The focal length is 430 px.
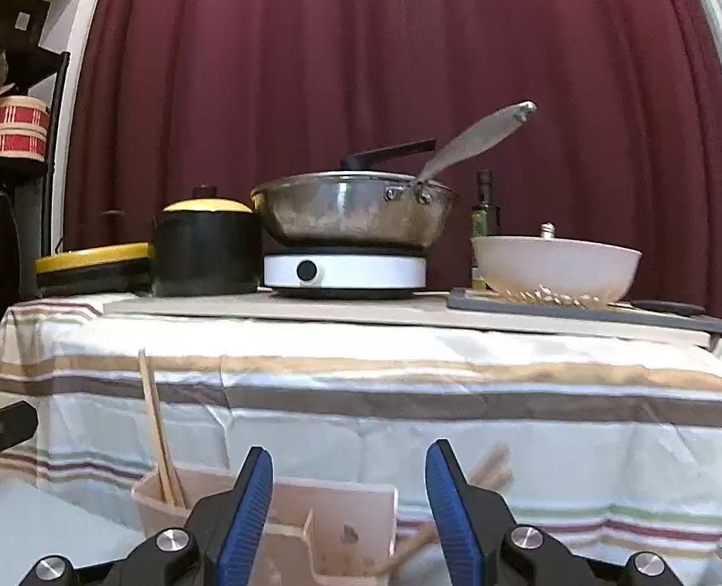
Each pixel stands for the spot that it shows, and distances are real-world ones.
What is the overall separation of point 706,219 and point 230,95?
1151 millimetres

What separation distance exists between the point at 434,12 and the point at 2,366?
4.027ft

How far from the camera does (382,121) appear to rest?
3.154ft

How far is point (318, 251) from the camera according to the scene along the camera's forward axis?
567 millimetres

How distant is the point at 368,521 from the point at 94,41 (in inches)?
58.46

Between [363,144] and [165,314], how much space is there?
63.0 cm

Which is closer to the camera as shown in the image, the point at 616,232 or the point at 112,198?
the point at 616,232

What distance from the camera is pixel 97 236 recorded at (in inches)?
42.04

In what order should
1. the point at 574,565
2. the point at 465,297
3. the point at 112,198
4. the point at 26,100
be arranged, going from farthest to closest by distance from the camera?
the point at 112,198
the point at 26,100
the point at 465,297
the point at 574,565

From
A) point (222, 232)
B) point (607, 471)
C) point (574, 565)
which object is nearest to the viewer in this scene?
point (574, 565)

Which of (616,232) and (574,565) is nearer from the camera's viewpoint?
(574,565)

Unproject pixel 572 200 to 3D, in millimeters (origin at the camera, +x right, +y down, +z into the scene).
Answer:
(467, -219, 859)

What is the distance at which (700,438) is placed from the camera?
323 mm

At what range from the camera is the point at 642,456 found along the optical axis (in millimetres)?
349

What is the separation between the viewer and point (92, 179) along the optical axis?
1.043m

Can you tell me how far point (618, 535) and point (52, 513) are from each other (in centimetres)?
69.4

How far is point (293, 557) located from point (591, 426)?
310 millimetres

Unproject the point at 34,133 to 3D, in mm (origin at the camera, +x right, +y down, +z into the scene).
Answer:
(-843, -460, 829)

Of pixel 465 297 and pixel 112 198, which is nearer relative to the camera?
pixel 465 297

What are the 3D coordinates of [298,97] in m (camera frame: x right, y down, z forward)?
(-0.150, -0.494, 0.986)

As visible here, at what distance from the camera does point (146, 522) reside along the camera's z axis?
0.246 meters

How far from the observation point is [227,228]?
694 millimetres

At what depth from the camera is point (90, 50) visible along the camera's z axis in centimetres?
99.5
